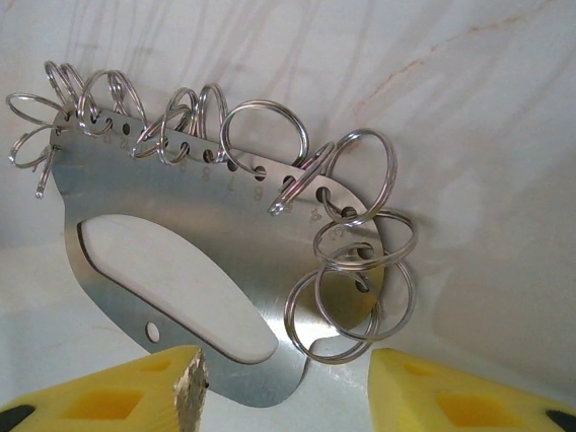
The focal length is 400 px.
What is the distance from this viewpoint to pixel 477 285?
0.289ft

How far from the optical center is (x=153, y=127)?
0.14m

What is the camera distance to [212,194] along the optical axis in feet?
0.41

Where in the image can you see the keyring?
(260,172)

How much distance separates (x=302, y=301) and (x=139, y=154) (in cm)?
8.0

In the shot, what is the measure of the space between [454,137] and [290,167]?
0.140ft

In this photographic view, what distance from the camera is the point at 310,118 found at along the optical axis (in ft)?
0.35

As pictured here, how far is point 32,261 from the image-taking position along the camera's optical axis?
197 mm

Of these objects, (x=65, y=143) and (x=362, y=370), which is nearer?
(x=362, y=370)

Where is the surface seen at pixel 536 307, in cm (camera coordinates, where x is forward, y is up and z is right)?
(8.2, -1.9, 5.2)

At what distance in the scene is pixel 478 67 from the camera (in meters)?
0.08

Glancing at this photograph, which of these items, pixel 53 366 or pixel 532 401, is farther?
pixel 53 366

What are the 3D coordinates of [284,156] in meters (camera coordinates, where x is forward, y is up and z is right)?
(0.112, 0.017, -0.001)

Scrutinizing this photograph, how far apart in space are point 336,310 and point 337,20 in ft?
0.24

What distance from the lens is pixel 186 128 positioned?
0.431 feet

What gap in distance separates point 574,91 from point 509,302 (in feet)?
0.14

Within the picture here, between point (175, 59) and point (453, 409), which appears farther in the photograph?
point (175, 59)

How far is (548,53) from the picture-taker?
7.8 cm
